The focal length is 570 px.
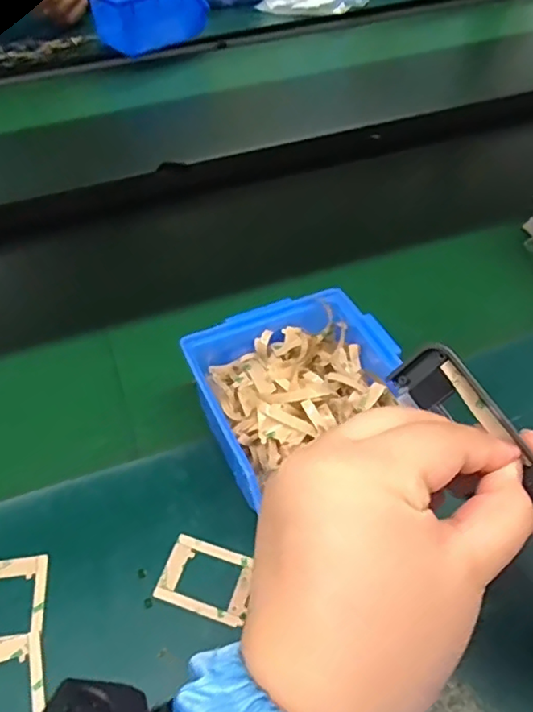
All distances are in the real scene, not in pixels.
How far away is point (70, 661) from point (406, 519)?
23.0 centimetres

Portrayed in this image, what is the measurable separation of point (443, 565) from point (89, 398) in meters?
0.324

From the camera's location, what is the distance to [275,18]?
932 mm

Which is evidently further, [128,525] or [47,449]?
[47,449]

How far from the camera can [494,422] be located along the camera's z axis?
226mm

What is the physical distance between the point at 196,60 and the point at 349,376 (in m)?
0.662

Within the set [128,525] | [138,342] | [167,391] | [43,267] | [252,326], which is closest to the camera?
[128,525]

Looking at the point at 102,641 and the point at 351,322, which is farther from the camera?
the point at 351,322

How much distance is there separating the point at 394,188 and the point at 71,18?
522 mm

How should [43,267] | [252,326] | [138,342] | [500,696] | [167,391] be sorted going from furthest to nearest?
[43,267] → [138,342] → [167,391] → [252,326] → [500,696]

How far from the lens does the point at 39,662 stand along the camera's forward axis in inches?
11.93

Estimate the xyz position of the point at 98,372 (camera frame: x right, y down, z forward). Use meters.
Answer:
(-0.135, 0.014, 0.455)

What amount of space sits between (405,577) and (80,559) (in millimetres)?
238

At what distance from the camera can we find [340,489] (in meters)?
0.168

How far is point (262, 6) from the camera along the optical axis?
2.986 feet

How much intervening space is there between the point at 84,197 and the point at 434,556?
1.671ft

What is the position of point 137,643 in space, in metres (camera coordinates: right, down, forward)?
(-0.071, 0.158, 0.307)

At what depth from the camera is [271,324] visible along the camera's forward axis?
40.0cm

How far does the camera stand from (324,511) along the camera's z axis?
169mm

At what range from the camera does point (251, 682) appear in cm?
17.6

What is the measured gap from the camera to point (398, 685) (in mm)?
163

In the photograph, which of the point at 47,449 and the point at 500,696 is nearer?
the point at 500,696

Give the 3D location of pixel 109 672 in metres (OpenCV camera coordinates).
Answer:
(-0.083, 0.168, 0.294)
